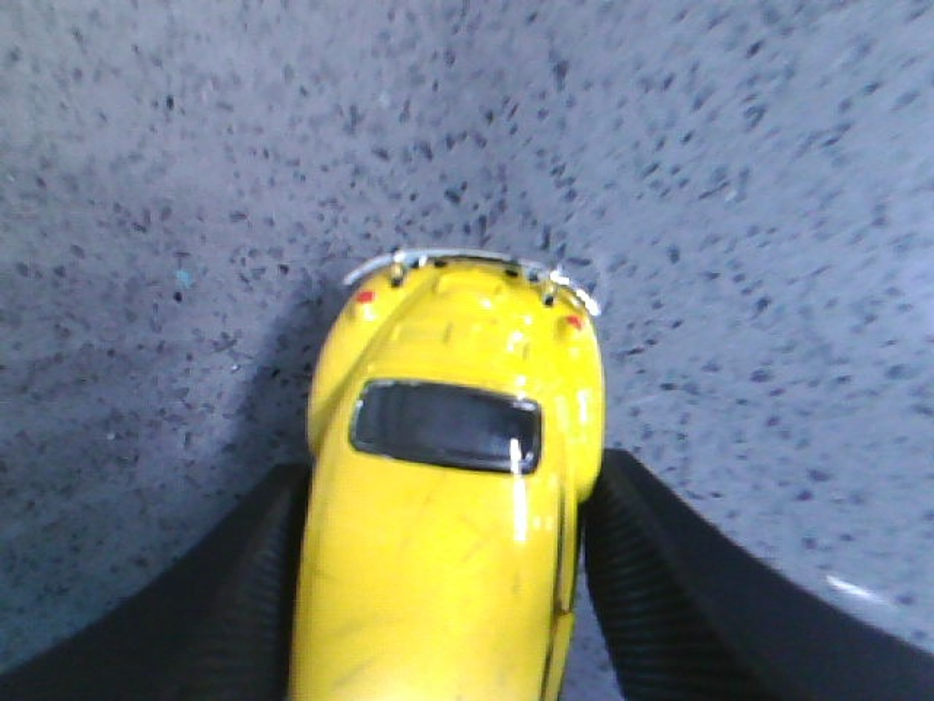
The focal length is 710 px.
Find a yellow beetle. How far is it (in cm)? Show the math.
Location: (456, 402)
Edges: (316, 471), (590, 490)
Size in the image = sqrt((590 - 316)^2 + (490 - 471)^2) = 275 px
Physical size: about 4.0 cm
Distance = focal length * physical size / size in the image = 710 * 4.0 / 275 = 10.3 cm
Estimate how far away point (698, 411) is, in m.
0.138
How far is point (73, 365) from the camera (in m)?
0.150
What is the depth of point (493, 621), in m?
0.091
